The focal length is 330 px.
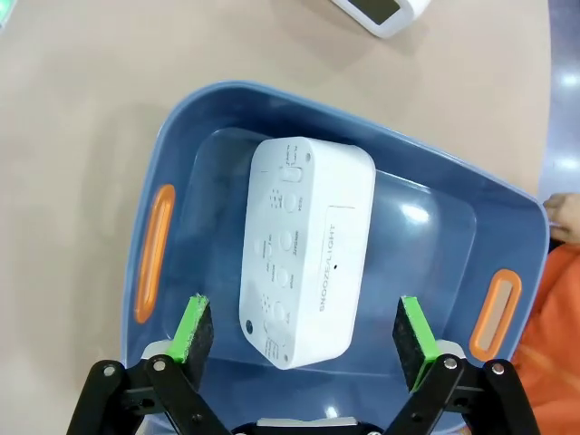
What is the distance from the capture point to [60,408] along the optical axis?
0.779 ft

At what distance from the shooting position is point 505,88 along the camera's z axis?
0.285 meters

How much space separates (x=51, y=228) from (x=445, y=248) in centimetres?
34.4

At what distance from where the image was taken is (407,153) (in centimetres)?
19.0

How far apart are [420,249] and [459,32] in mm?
227

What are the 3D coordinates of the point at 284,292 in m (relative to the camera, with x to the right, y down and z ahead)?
(-0.004, 0.038, 0.182)

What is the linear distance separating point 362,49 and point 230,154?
144 millimetres

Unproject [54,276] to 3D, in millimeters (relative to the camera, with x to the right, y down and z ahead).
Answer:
(-199, 45, 225)

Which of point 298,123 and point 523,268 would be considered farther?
point 523,268

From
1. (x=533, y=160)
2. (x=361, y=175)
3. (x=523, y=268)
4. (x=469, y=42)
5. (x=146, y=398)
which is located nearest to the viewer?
(x=146, y=398)

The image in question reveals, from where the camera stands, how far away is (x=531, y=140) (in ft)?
0.983

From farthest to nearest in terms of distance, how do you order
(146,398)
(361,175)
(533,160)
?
1. (533,160)
2. (361,175)
3. (146,398)

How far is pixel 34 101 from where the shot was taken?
203 millimetres

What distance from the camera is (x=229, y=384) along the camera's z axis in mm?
224

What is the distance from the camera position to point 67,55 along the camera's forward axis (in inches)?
8.00

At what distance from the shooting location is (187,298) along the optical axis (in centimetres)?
24.1

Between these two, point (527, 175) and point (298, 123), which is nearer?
point (298, 123)

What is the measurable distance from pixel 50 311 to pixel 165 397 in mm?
232

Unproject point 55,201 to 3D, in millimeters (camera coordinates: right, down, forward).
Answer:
(-190, -18, 218)

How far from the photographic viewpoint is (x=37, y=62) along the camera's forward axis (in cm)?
19.7

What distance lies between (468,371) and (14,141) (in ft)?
1.104

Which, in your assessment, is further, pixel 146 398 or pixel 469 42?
pixel 469 42

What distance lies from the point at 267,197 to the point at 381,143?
0.075m
